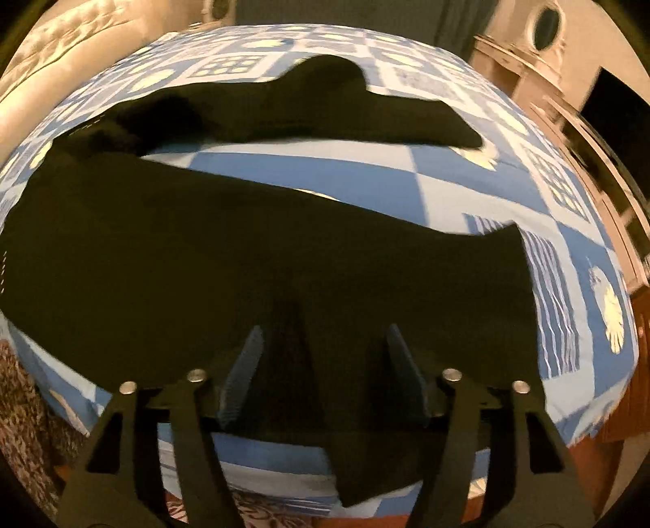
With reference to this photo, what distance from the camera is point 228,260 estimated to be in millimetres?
156

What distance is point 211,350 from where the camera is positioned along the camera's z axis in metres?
0.126

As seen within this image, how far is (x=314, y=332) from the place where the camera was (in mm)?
136

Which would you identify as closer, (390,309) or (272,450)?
(272,450)

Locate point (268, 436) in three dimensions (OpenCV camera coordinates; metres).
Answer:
(-0.030, 0.093, 0.109)

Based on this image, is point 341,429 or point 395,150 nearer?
point 341,429

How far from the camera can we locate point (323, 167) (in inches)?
8.75

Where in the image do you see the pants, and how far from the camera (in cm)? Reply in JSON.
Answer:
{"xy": [243, 264], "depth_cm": 15.6}

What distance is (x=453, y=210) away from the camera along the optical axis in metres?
0.210

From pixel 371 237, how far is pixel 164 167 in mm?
209

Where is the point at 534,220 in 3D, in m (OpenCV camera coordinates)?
(0.258, -0.053, 0.227)

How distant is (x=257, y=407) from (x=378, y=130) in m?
0.285

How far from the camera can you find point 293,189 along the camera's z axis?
191mm

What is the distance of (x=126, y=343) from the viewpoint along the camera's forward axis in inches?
4.69

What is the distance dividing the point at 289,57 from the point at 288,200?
51.5 cm

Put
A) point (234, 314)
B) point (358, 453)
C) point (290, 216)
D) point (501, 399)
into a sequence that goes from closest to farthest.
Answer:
1. point (501, 399)
2. point (358, 453)
3. point (234, 314)
4. point (290, 216)

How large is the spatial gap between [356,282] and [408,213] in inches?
3.45

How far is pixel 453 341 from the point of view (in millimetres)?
135
